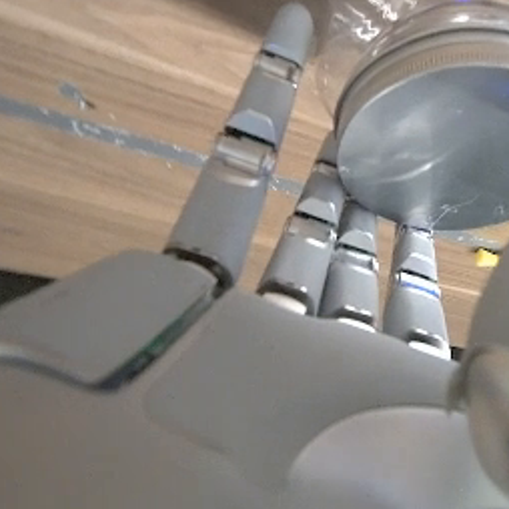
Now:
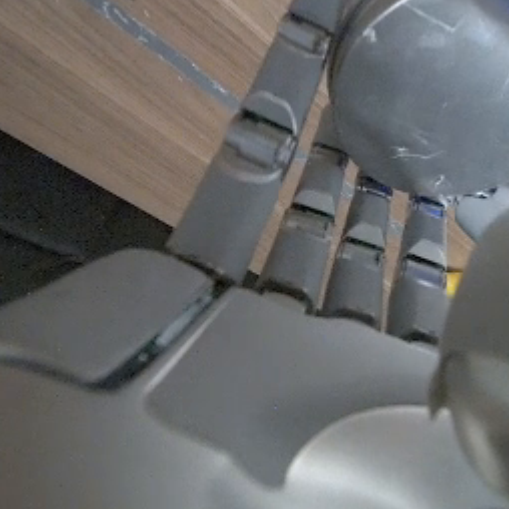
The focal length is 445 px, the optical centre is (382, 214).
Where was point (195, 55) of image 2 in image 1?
[171, 137]
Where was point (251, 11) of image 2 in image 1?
[203, 70]
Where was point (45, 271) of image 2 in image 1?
hidden
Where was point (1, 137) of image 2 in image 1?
[45, 282]
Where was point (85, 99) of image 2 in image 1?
[97, 220]
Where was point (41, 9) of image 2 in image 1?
[22, 152]
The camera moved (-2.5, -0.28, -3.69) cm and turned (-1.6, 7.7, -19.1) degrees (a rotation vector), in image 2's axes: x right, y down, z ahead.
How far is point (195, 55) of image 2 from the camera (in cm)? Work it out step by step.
Same point in image 1: (171, 137)
Lens distortion: small, but non-square pixels can throw off triangulation
Estimated depth ≈ 32.7 cm
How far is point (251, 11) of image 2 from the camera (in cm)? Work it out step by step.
Same point in image 1: (203, 70)
Lens distortion: small, but non-square pixels can throw off triangulation
Estimated depth ≈ 28.9 cm
